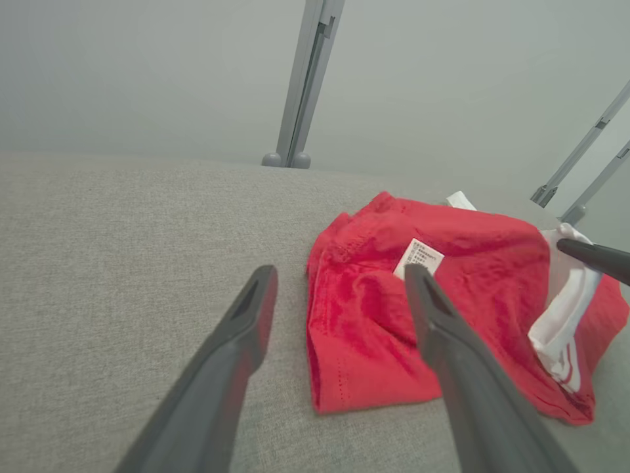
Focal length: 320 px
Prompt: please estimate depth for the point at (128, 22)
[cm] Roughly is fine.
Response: 45

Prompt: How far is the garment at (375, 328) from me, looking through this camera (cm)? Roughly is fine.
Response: 21

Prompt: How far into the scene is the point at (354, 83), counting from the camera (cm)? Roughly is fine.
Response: 63

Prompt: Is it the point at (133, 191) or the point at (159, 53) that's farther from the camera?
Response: point at (159, 53)

